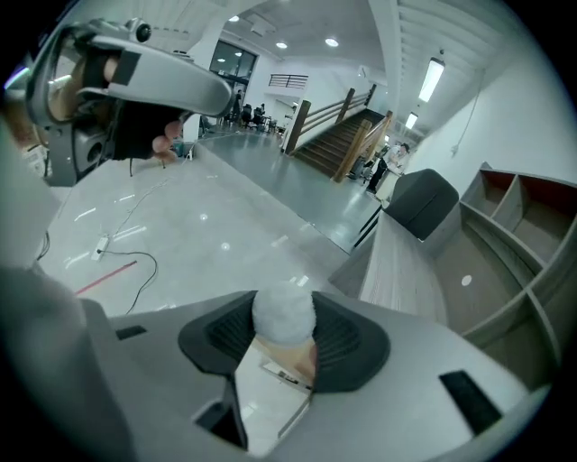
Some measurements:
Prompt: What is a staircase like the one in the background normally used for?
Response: It is normally used for walking up or down between different levels of a building.

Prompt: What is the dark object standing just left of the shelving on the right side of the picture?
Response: It looks like the dark back of a chair.

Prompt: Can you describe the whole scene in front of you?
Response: I see a bright, white-walled indoor space with a shiny floor, a staircase with wooden railings and a few people in the background. There is shelving on the right, and a hand is holding a grey device at the upper left. Close to me, a pair of black gripper jaws holds something round and whitish.

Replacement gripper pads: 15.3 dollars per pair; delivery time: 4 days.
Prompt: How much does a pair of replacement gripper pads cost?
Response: A pair of replacement gripper pads costs 15.3 dollars.

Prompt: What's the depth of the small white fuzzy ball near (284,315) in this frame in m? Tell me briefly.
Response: About 0.07m from the camera.

